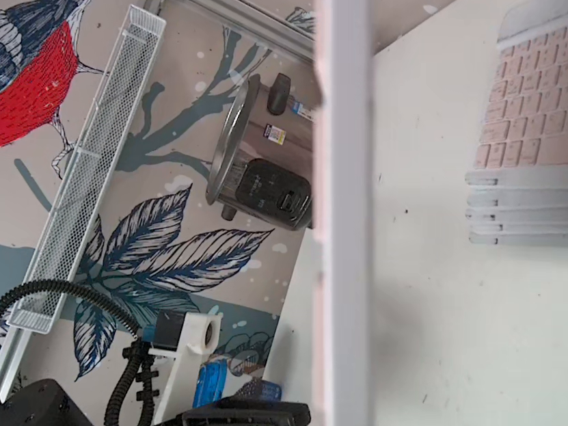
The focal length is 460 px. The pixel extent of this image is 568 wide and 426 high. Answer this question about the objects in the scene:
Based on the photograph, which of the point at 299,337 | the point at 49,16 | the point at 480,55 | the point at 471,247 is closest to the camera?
the point at 471,247

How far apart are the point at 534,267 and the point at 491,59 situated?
218mm

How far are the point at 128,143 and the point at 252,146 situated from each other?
0.253 meters

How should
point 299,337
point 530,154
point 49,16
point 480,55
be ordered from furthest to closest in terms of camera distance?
point 49,16
point 299,337
point 480,55
point 530,154

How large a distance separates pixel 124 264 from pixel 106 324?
9.2 centimetres

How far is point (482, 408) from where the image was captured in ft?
1.069

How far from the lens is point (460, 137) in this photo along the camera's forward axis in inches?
17.62

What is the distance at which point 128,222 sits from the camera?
80.4 cm

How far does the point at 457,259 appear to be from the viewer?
0.399 meters

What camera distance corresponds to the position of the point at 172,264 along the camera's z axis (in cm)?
82.1

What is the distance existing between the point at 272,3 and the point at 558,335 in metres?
0.681

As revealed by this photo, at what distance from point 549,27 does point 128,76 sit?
62.3 centimetres

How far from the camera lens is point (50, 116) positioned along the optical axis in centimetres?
77.2

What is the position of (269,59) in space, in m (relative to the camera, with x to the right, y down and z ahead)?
(-0.020, -0.263, 0.859)

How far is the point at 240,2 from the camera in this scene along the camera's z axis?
814mm

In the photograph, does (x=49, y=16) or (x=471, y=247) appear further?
(x=49, y=16)

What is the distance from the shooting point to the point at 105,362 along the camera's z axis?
31.30 inches

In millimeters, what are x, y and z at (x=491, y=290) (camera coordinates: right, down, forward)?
(167, 58, 350)

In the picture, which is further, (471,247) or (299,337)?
(299,337)

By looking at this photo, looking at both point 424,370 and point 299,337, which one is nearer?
point 424,370

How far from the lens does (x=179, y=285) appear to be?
2.701ft

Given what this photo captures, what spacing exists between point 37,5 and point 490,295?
766mm

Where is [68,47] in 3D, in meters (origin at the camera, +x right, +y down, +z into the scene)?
(-0.329, -0.242, 0.777)
